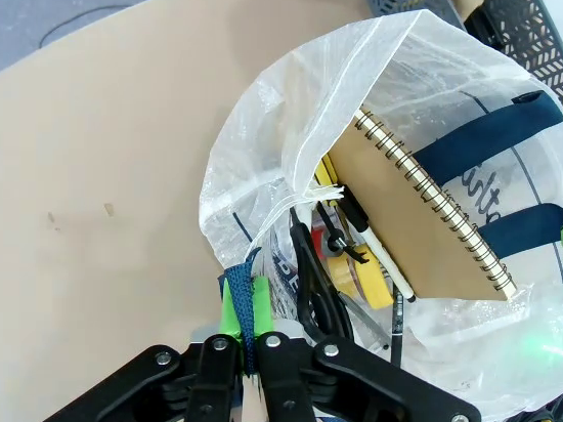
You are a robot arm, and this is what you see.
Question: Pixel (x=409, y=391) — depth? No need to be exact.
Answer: 0.08 meters

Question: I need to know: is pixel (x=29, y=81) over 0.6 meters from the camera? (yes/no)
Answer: No

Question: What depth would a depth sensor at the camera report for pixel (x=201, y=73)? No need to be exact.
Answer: 0.35 meters

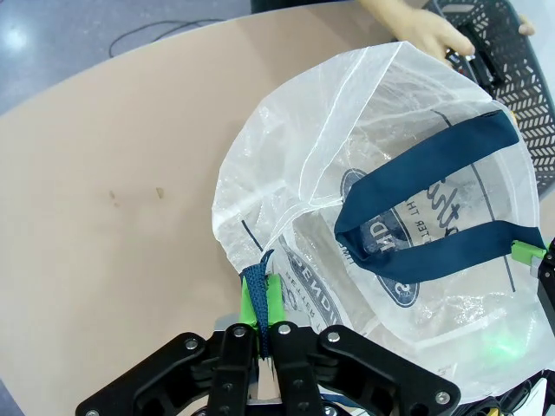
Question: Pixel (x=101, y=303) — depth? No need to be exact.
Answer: 0.33 meters

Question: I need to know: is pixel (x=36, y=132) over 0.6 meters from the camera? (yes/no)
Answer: No

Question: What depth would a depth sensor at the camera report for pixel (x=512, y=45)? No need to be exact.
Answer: 0.35 meters

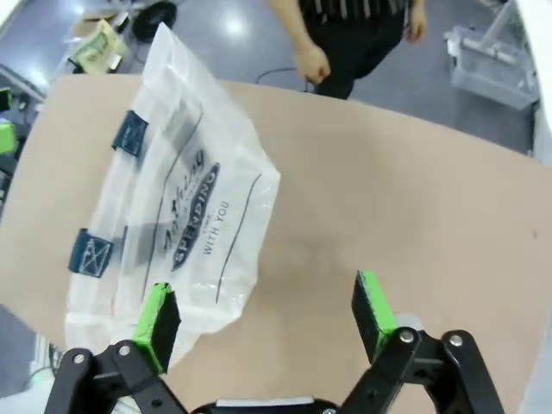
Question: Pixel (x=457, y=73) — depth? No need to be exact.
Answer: 1.39 meters

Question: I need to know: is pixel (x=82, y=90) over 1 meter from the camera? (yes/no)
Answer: No

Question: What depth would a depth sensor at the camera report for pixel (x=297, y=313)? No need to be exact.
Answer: 0.46 meters

